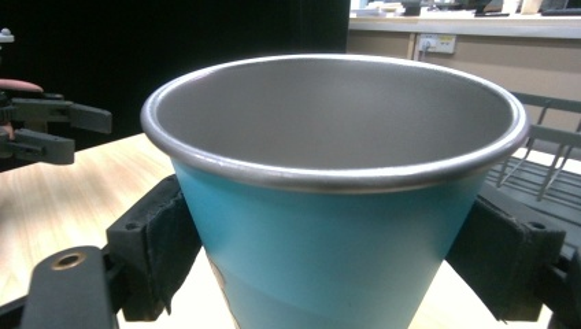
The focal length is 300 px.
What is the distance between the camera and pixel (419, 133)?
9.5 cm

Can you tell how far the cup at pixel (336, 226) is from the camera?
4.9 cm

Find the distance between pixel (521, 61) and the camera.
121.5 cm

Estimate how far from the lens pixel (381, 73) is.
10.5 cm

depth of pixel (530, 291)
6.7 cm

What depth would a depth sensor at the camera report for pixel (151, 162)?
40.2 cm

